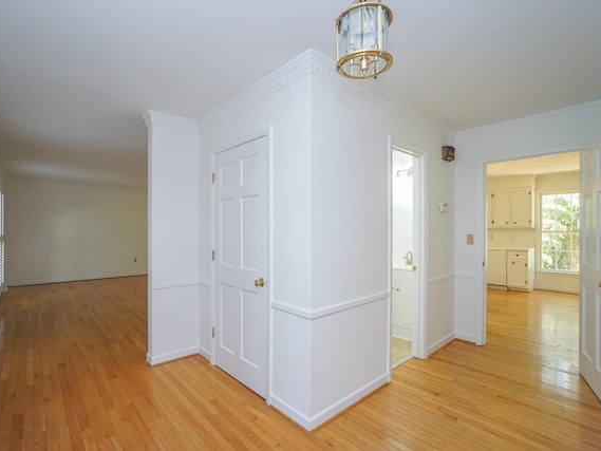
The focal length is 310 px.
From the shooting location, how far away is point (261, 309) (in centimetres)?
251

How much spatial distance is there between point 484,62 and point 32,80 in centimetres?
343

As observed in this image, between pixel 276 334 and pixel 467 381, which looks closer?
pixel 276 334

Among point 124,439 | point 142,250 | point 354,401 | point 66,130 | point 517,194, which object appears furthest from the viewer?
point 142,250

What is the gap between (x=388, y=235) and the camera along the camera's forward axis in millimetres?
2805

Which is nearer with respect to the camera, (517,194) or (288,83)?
(288,83)

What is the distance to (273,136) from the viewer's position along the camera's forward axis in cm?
239

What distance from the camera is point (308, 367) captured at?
2115 millimetres

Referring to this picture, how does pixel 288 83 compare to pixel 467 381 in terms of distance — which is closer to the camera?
pixel 288 83

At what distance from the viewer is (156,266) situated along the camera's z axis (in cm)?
312

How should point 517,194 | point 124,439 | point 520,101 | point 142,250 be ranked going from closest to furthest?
point 124,439 < point 520,101 < point 517,194 < point 142,250

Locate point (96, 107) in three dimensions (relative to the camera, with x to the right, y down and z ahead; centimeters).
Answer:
(-199, -115, 296)

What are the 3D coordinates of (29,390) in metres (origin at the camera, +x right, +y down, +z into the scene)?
(-2.32, 1.41, 2.57)

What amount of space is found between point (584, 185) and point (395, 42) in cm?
229

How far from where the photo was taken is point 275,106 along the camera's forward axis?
2.39 m

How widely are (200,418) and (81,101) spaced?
9.63 feet

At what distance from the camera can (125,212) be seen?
855cm

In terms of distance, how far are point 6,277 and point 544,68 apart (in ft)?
32.8

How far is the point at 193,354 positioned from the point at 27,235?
6.67 meters

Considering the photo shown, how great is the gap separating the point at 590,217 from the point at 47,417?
15.0 ft

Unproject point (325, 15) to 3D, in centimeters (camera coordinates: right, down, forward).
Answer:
(13, -114, 170)

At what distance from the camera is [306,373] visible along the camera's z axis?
2.13m

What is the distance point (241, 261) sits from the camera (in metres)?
2.74
